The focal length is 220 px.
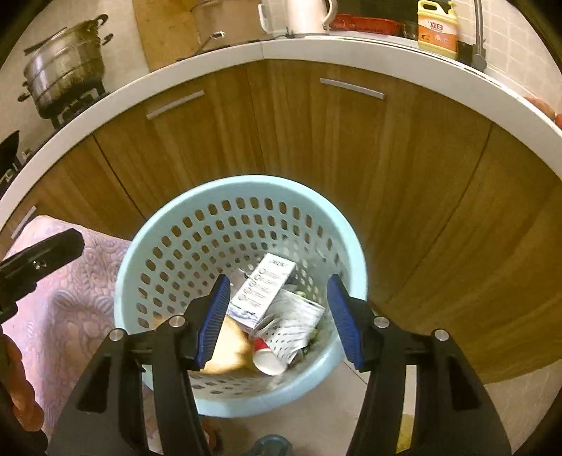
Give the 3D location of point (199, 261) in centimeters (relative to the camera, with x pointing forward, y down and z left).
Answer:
(32.6, 5.2, 12.9)

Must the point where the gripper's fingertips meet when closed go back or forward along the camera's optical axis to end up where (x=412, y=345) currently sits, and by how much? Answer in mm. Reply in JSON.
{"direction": "back", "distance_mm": 66}

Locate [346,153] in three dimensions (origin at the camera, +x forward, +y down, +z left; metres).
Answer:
(0.434, -0.163, -0.143)

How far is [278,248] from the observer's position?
0.346 metres

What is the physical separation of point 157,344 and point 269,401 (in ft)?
0.343

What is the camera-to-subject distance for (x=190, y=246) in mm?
304

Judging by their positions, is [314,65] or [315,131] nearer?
[314,65]

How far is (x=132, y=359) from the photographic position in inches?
2.30

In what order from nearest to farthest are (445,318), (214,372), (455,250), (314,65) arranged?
(214,372)
(455,250)
(314,65)
(445,318)

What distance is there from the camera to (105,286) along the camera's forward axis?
7.85 inches

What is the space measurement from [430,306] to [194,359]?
0.568 metres

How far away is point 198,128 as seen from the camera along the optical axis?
46.3 centimetres

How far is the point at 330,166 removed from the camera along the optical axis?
50.3 centimetres

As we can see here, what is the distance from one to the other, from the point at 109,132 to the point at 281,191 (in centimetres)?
40.7

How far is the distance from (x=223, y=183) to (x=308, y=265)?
16.8 centimetres

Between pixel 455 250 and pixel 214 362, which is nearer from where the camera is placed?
pixel 214 362

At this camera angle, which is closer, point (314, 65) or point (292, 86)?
point (314, 65)

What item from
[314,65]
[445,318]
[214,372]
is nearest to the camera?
[214,372]

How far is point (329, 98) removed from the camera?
1.220 ft

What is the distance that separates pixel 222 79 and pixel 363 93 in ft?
1.068

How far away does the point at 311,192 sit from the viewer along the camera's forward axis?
24.1 centimetres

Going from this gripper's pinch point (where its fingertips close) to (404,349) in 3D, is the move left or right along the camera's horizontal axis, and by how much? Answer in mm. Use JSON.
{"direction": "right", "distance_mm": 43}

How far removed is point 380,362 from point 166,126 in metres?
0.536

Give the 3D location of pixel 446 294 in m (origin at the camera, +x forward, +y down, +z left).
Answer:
(0.363, 0.147, -0.373)

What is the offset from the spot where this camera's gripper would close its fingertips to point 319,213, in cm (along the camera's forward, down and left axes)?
(10.2, -5.3, -4.1)

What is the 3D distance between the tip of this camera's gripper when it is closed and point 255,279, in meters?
0.201

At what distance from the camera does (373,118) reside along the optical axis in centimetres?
32.0
